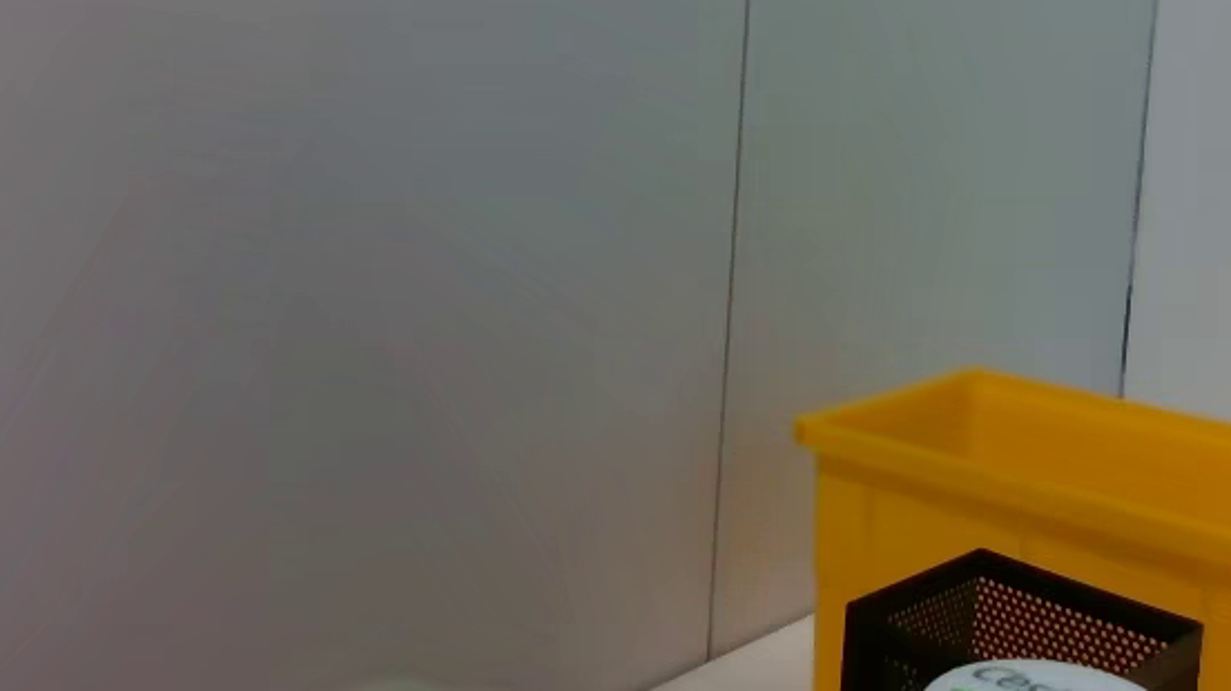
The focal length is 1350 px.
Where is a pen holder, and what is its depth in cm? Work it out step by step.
Pixel: (1022, 631)
Edges: (844, 623), (1198, 623)
Size in the image = 1198 − 844 = 354 px
True size ≈ 9.8 cm
Depth = focal length × true size / size in the image = 1350 × 9.8 / 354 = 37.4 cm
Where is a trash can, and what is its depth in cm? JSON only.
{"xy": [1100, 462], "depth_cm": 57.3}
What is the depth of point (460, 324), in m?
0.46
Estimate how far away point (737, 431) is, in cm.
58.2
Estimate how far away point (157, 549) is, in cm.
38.9
